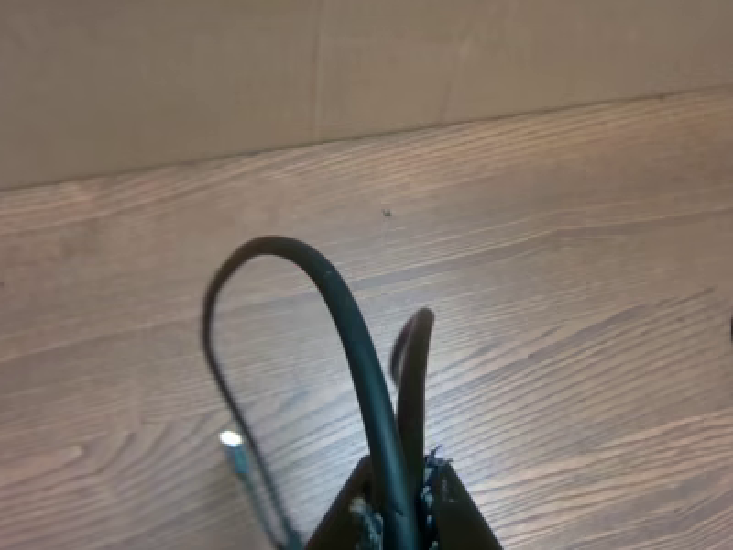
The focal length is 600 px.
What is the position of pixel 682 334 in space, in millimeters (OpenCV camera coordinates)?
(330, 62, 596)

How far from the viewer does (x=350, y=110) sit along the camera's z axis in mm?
613

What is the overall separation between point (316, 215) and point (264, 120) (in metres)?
0.105

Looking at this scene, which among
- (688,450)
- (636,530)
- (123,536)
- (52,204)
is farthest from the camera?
(52,204)

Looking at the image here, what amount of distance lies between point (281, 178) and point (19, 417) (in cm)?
31.5

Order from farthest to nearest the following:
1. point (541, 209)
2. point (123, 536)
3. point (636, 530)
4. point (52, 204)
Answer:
point (541, 209) → point (52, 204) → point (636, 530) → point (123, 536)

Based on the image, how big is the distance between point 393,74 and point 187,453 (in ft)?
1.293

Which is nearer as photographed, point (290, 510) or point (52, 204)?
point (290, 510)

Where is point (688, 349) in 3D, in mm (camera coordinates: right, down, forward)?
(333, 77, 589)

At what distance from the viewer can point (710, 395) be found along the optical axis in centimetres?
57.1

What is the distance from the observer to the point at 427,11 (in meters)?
0.520

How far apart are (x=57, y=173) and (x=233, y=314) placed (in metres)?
0.219

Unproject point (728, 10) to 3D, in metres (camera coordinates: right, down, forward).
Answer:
(0.392, -0.287, 0.611)

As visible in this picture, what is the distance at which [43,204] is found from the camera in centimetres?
58.9

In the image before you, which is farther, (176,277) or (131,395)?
(176,277)

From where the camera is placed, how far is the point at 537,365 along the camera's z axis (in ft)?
1.862

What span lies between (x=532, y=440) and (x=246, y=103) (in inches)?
16.17

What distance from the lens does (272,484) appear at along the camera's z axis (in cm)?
50.5

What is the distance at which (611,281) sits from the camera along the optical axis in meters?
0.613

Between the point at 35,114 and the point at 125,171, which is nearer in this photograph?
the point at 35,114

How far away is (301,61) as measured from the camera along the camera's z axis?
0.536 m

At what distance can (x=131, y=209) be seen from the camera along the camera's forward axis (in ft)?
1.955

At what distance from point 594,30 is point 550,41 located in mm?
48
